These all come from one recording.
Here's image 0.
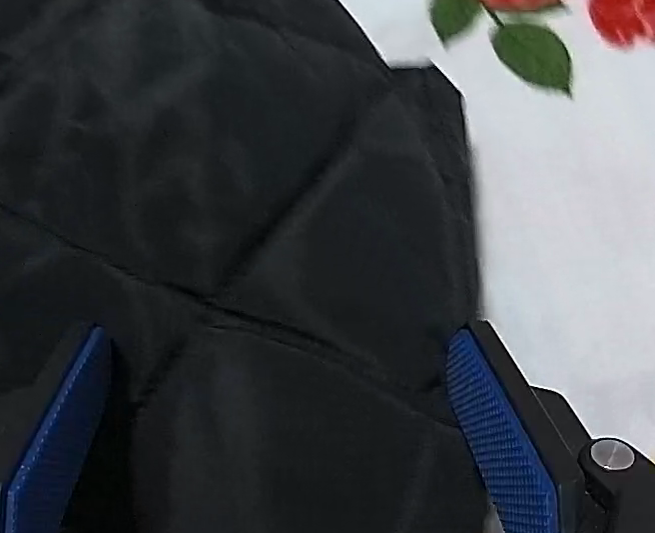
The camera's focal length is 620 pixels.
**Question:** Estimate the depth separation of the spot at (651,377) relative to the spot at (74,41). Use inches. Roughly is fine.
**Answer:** 1

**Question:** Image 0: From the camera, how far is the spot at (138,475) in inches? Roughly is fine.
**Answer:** 4

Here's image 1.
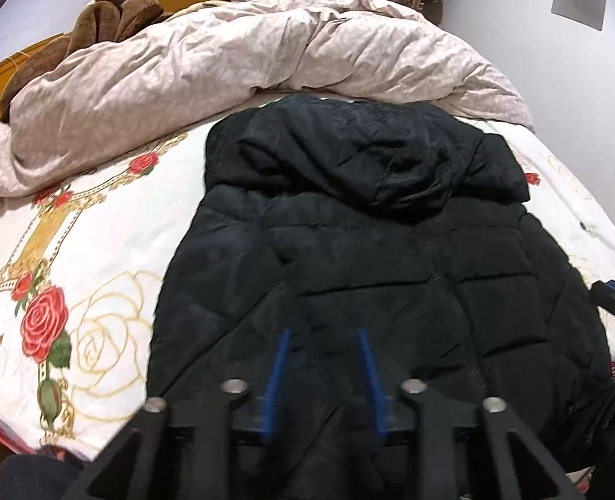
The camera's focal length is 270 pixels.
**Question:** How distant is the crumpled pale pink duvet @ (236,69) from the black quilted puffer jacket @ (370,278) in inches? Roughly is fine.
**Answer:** 19

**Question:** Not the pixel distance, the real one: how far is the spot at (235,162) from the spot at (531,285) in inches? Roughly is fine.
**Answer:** 14

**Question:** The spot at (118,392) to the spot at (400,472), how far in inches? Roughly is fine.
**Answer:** 9

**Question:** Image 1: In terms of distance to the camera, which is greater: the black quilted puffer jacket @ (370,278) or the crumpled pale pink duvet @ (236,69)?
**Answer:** crumpled pale pink duvet

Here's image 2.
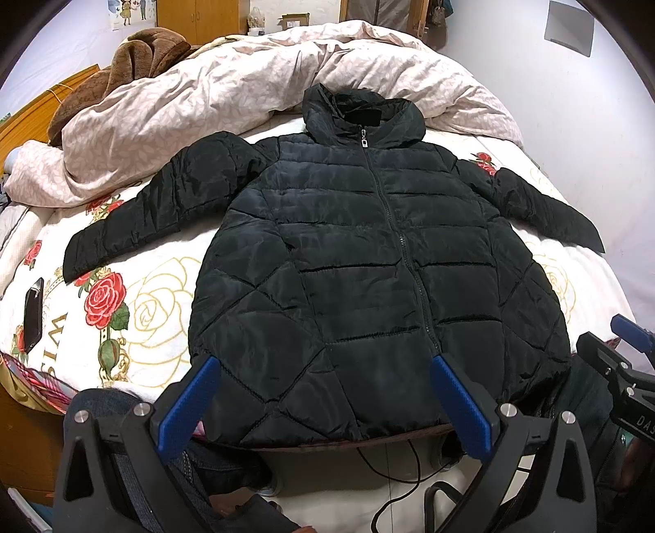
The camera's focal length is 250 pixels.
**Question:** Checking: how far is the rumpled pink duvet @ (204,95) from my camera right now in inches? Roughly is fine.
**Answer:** 16

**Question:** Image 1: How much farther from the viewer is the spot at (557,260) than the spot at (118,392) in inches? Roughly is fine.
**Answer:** 3

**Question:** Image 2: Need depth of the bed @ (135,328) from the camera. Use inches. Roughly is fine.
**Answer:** 10

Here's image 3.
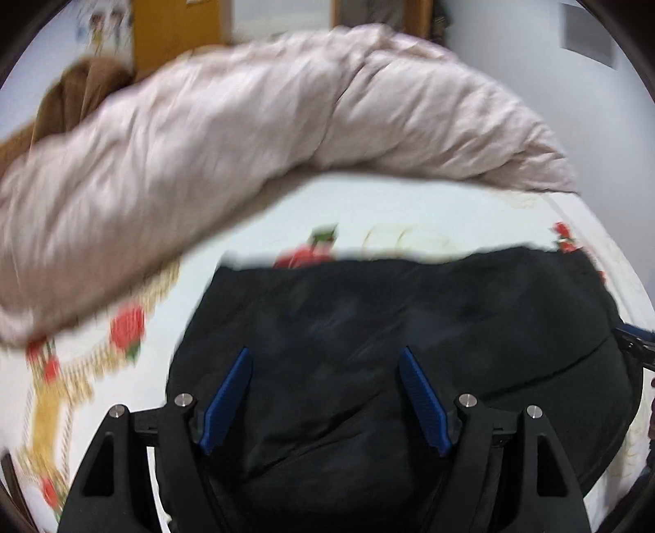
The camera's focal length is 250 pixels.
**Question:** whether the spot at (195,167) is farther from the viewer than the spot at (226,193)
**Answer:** No.

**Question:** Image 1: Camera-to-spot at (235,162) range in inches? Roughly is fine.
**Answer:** 12

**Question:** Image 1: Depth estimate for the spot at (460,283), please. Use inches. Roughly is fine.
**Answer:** 9

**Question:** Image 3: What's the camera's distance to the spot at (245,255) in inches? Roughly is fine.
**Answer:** 12

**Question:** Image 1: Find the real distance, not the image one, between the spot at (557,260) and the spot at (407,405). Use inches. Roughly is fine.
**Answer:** 14

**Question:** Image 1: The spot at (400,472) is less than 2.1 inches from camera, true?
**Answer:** No.

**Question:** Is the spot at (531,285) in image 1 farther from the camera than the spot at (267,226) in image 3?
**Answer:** No.

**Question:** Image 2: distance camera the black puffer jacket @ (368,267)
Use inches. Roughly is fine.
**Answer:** 11

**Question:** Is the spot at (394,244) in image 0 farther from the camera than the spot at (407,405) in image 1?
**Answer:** Yes.

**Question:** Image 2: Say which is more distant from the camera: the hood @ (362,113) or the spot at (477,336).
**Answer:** hood @ (362,113)

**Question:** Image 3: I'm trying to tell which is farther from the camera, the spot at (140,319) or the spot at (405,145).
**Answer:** spot at (405,145)

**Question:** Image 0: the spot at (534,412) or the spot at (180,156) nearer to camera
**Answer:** spot at (534,412)

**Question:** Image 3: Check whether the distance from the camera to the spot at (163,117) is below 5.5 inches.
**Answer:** No.

